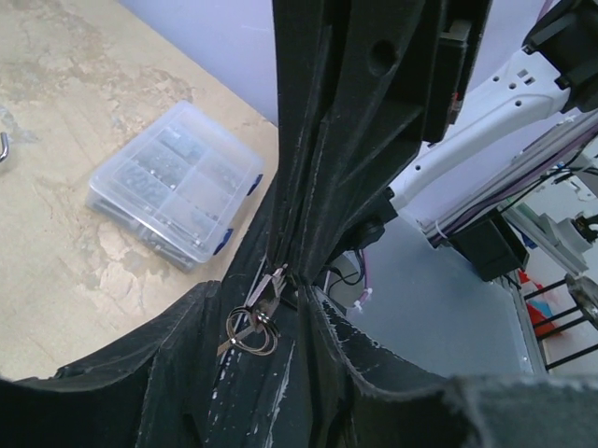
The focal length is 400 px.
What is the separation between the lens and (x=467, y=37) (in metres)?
0.135

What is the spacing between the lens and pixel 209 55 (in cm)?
70.3

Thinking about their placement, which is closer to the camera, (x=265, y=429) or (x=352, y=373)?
(x=352, y=373)

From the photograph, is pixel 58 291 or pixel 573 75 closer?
pixel 58 291

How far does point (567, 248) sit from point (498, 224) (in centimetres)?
61.4

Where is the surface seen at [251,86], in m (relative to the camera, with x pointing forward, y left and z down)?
(0.722, 0.086, -0.249)

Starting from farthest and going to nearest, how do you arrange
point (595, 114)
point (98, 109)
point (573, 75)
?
point (595, 114) > point (98, 109) > point (573, 75)

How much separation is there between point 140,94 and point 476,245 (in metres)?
0.662

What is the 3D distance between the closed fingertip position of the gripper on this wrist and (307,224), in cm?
3.3

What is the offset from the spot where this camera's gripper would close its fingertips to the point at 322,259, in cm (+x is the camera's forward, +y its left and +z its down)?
(0.2, -2.4, -1.2)

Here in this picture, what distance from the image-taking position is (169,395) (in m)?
0.082

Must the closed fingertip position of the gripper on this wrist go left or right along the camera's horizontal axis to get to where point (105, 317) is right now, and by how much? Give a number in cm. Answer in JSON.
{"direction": "left", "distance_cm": 15.0}

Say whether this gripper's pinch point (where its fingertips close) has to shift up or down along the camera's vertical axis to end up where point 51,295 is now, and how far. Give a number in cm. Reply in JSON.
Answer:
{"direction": "down", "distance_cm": 3.3}

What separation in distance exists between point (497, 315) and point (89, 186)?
752 mm

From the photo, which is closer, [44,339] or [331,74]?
[331,74]

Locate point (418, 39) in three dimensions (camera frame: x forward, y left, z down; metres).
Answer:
(0.131, -0.038, -0.059)

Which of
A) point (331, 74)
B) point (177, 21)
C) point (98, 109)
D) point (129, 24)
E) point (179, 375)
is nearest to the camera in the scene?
point (179, 375)

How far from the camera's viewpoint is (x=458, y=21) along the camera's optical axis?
13.6 cm

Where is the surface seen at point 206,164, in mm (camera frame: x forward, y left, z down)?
(465, 109, -69)

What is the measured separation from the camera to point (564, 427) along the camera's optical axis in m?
0.032

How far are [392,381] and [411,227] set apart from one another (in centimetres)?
75.1

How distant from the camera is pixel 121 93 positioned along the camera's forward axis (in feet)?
1.666

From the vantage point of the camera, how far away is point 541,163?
0.668 metres

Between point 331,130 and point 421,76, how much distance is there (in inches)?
1.62

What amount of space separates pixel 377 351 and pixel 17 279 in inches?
12.86

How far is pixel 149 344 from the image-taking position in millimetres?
85

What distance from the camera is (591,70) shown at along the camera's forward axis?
0.375 metres
